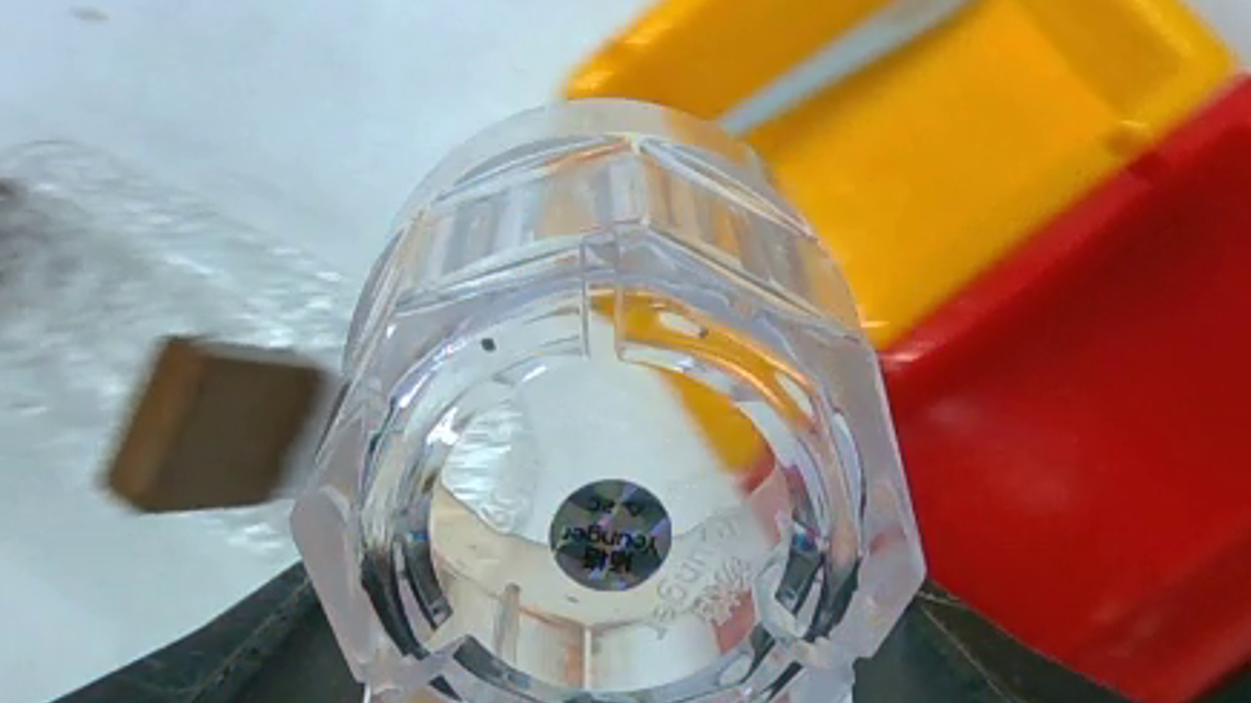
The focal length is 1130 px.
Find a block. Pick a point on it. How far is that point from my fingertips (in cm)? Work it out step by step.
Where the fingertips would meet: at (608, 580), depth: about 14.9 cm
Block: at (225, 411), depth: about 38.9 cm
Ahead = object depth - fingertip depth = 38.9 - 14.9 = 24.0 cm
Right of the fingertips: about -13.7 cm
Down from the fingertips: about -2.8 cm
Distance = sqrt(ahead^2 + right^2 + down^2) = sqrt(24.0^2 + (-13.7)^2 + (-2.8)^2) = 27.8 cm
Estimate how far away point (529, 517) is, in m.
0.123
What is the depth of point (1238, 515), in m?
0.356
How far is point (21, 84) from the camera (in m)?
0.487
